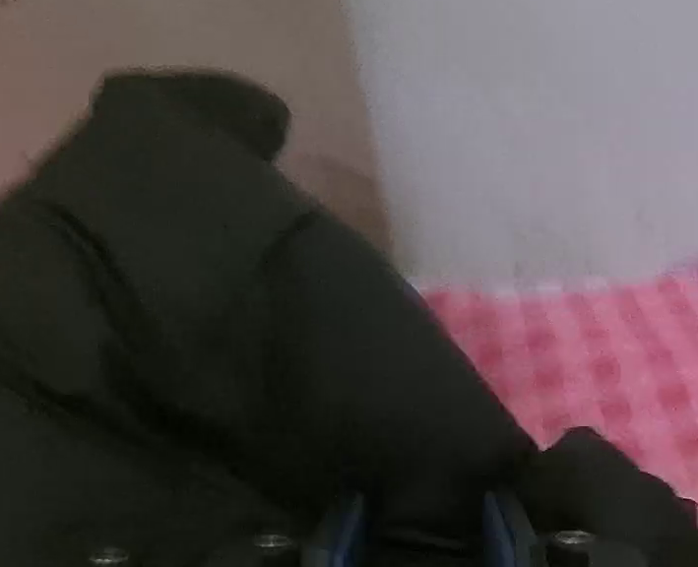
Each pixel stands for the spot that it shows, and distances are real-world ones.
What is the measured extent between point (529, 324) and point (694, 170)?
0.361 ft

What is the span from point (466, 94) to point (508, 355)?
0.122 meters

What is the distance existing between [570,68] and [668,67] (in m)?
0.044

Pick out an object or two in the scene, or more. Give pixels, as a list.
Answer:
- bulky dark green padded jacket [160,386]

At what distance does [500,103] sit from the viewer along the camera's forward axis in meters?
0.325

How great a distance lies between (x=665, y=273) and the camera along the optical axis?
0.349 meters

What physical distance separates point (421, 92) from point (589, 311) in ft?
0.435

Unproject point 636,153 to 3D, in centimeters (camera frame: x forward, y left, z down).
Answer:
(31.9, -13.2, -6.3)

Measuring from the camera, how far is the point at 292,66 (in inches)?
12.67

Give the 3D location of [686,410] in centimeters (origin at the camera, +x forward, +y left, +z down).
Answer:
(27.2, -13.6, 5.0)

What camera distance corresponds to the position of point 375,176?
0.348 meters

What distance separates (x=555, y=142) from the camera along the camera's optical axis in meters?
0.328

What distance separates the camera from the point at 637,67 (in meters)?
0.298

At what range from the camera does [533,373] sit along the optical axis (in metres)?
0.316

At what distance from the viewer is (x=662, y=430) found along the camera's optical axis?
0.267 metres
